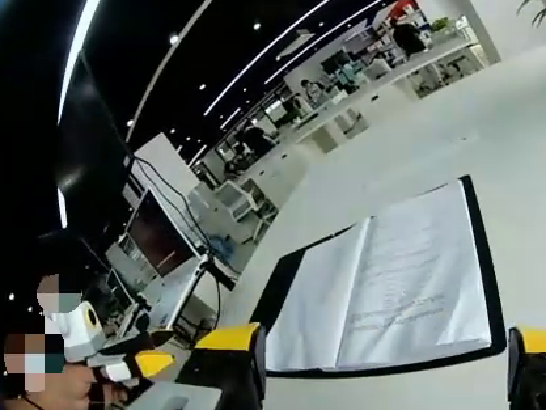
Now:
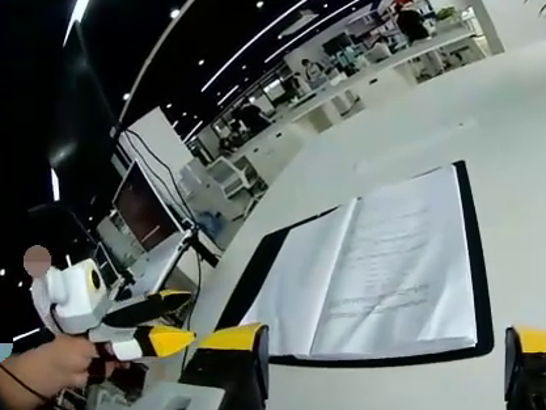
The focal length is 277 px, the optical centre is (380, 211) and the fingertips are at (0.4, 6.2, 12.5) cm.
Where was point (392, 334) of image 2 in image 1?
[413, 342]
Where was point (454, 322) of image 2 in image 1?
[469, 326]
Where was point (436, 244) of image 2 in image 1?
[448, 256]
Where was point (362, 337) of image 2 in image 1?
[384, 346]
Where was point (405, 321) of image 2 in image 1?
[424, 329]
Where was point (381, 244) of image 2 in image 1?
[396, 260]
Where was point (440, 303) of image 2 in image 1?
[456, 310]
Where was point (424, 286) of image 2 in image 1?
[440, 296]
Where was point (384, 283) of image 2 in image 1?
[402, 296]
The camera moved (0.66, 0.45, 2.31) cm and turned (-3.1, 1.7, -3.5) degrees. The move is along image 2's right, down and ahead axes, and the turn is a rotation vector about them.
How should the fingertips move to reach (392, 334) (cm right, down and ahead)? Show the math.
Match in image 1: (413, 342)
Lens distortion: too large to triangulate
Depth by eye ≈ 24.8 cm
Right of the camera ≈ 1.1 cm
Down from the camera ≈ 11.9 cm
Offset = (right, down, depth) - fingertips = (1.1, 11.9, 24.8) - (0.4, 6.2, 12.5) = (0.7, 5.7, 12.3) cm
Between the fingers? no
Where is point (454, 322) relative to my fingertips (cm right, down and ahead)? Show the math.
Match in image 1: (469, 326)
Lens distortion: too large to triangulate
Depth by eye ≈ 22.3 cm
Right of the camera ≈ 6.5 cm
Down from the camera ≈ 9.7 cm
Offset = (right, down, depth) - fingertips = (6.5, 9.7, 22.3) - (0.4, 6.2, 12.5) = (6.1, 3.5, 9.8) cm
Between the fingers? no
